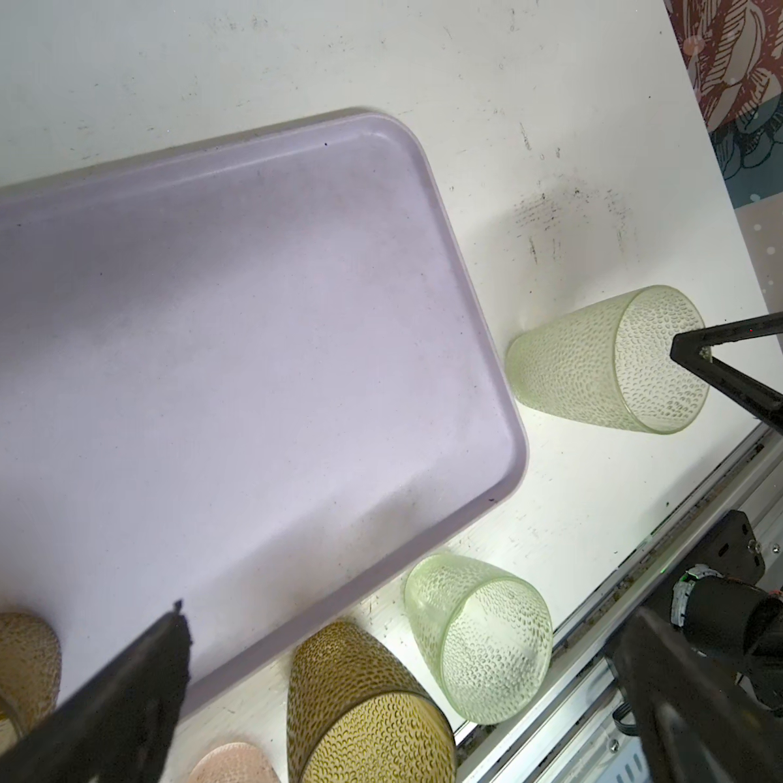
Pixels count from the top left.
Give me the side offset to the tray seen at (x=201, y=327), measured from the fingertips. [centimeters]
Approximately 11.6 centimeters left.
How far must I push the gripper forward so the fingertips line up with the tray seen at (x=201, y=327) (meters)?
That'd be 0.184 meters.
